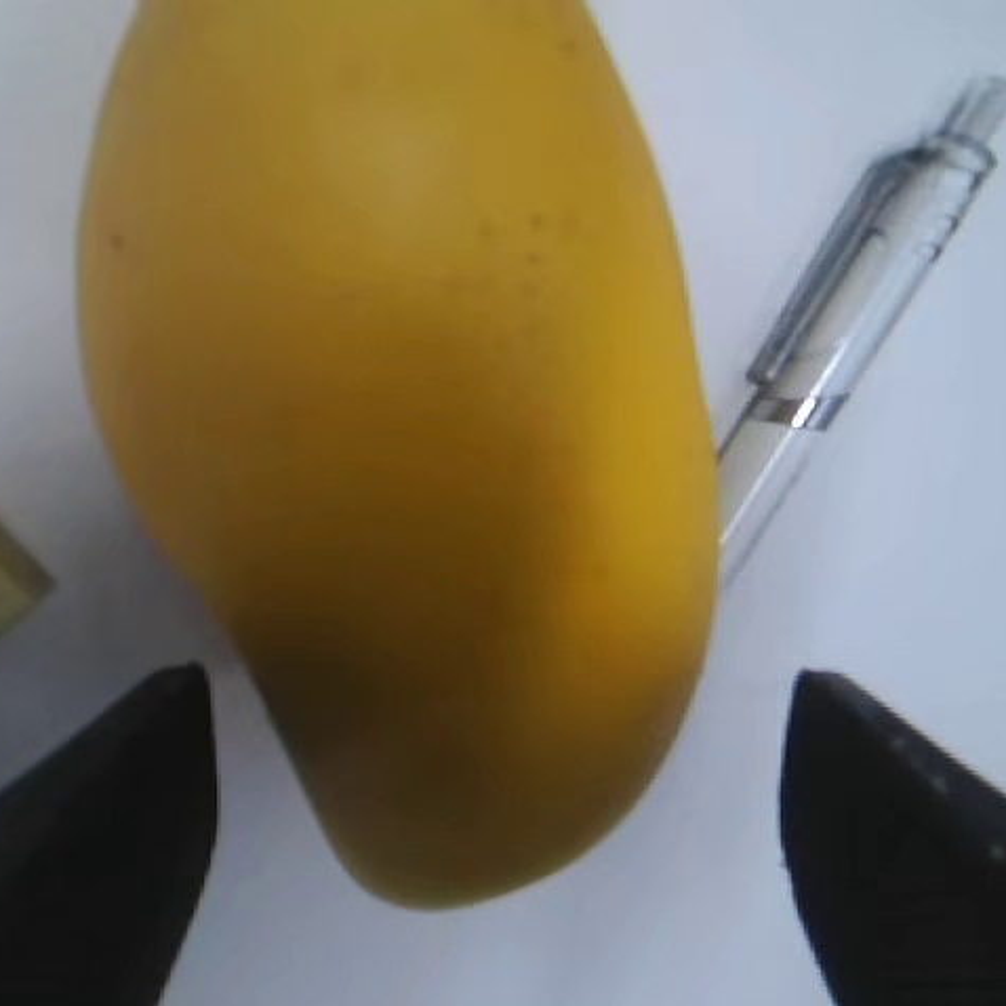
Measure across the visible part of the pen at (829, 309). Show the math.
Real span: about 1.5 cm
Edges: (796, 288), (881, 343)
Span in pixels = sqrt((881 - 796)^2 + (343 - 288)^2) = 101 px
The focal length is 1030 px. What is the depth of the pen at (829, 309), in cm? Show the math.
Depth = focal length * real span / span in pixels = 1030 * 1.5 / 101 = 15.3 cm
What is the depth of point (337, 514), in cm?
9.4
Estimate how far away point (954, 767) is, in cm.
9.4
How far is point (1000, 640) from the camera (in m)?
0.190
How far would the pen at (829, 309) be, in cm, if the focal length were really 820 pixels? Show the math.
Depth = focal length * real span / span in pixels = 820 * 1.5 / 101 = 12.2 cm
